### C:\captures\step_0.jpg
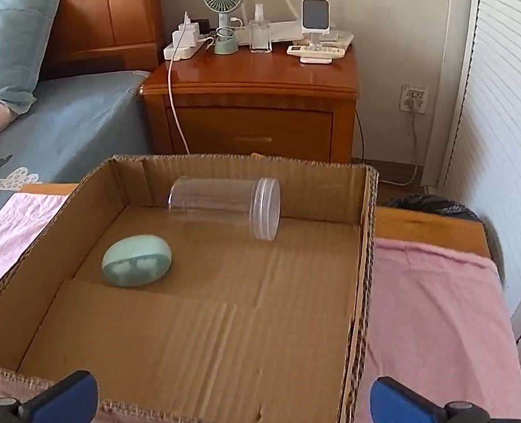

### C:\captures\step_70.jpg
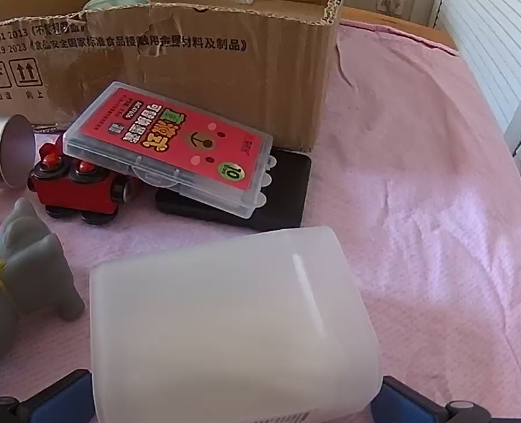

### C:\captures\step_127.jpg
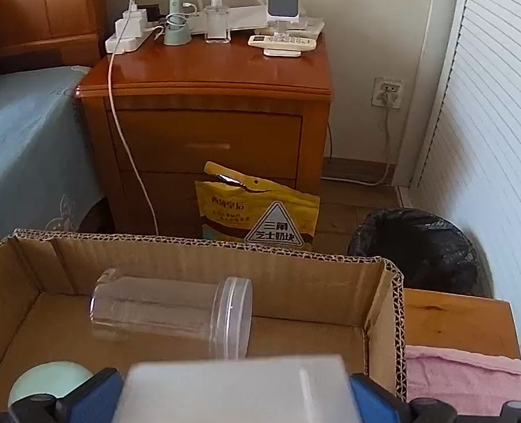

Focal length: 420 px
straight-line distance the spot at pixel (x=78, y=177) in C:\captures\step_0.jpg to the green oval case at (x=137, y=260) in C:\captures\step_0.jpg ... 501 mm
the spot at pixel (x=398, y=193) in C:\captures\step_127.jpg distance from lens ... 1294 mm
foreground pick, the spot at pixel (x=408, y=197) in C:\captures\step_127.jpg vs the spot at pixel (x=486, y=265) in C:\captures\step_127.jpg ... The spot at pixel (x=486, y=265) in C:\captures\step_127.jpg
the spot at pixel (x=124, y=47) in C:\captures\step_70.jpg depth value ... 192 mm
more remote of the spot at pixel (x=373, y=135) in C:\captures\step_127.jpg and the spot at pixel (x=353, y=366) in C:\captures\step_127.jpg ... The spot at pixel (x=373, y=135) in C:\captures\step_127.jpg
